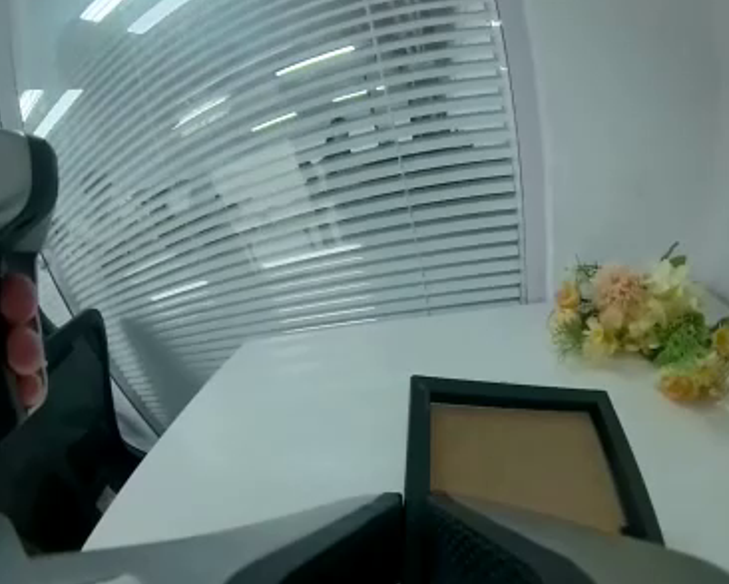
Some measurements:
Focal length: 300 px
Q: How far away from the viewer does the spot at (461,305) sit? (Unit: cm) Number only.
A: 46.5
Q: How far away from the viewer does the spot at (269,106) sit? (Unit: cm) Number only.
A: 41.5
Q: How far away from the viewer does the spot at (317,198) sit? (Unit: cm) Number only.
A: 45.3
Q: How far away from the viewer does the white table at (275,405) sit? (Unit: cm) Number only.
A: 35.2
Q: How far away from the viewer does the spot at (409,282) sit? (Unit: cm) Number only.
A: 46.9
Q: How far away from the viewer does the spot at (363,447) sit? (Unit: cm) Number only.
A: 25.5
